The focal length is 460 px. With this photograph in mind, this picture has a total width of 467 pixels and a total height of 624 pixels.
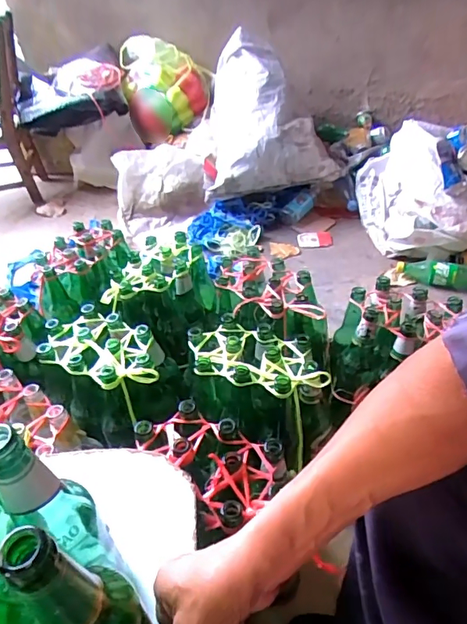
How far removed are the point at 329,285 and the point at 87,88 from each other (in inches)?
42.57

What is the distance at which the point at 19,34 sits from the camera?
72.04 inches

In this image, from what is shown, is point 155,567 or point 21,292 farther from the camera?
point 21,292

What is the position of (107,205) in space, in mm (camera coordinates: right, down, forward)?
(-458, -387, 1688)

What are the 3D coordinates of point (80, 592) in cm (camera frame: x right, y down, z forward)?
(-9.2, 17.0, 28.2)

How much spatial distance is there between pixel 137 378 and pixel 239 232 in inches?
29.60

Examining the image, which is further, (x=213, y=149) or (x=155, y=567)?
(x=213, y=149)

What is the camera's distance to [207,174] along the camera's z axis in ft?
4.855

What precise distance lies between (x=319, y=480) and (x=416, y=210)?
41.21 inches

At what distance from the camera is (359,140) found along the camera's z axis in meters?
1.610

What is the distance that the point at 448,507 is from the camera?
37.4 cm

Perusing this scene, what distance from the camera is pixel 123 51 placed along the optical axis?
5.455 ft

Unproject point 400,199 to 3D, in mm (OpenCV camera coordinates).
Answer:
(465, -315, 1297)

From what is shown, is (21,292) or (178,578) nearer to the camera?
(178,578)

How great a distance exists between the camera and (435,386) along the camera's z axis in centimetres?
31.7

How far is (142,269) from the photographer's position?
934mm

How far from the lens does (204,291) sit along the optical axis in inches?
42.39

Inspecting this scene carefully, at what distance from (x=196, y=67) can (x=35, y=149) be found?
65.5cm

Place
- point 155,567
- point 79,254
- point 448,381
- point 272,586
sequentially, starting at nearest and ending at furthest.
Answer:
point 448,381
point 272,586
point 155,567
point 79,254

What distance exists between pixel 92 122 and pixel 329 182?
800mm

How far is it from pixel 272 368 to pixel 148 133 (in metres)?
1.584

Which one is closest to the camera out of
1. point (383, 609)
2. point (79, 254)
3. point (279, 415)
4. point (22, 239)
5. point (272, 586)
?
point (272, 586)

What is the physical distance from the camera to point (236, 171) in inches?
54.75
